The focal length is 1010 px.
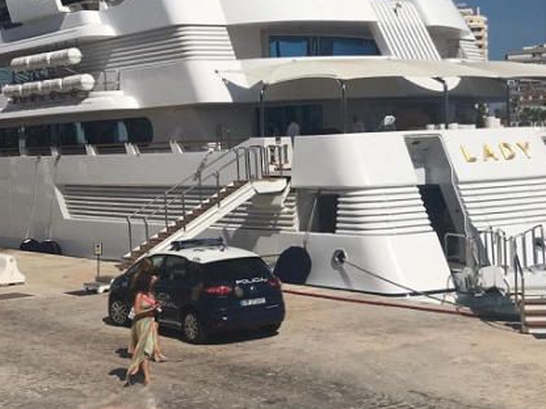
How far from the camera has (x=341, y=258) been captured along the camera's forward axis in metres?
18.4

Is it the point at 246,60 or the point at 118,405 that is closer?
the point at 118,405

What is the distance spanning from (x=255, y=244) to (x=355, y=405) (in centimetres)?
996

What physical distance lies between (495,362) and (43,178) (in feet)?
56.6

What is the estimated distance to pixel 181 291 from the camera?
1473 cm

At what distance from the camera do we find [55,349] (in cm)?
1434

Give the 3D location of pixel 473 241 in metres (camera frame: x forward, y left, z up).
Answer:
(17.79, -3.57, -0.67)

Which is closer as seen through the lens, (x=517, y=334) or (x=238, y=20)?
(x=517, y=334)

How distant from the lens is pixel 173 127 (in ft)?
78.0

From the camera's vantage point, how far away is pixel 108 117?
2517cm

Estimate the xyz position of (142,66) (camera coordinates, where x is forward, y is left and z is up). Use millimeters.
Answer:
(23802, 3031, 3230)

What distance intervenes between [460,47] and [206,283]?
1356cm

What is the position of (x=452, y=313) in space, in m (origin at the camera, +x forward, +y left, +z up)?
(15.80, -2.84, -1.73)

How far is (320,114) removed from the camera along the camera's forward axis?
23.3 meters

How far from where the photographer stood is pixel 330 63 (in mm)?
20932

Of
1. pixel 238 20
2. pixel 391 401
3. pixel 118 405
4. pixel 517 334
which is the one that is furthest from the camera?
pixel 238 20

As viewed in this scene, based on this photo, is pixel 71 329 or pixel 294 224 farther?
pixel 294 224

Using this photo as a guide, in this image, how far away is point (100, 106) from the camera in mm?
24140

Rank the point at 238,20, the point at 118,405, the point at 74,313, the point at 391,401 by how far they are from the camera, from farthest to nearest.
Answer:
the point at 238,20 > the point at 74,313 > the point at 391,401 > the point at 118,405

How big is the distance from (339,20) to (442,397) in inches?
531

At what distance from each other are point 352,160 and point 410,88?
542 centimetres

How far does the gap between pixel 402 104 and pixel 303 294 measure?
285 inches

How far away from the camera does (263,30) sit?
22.9 meters
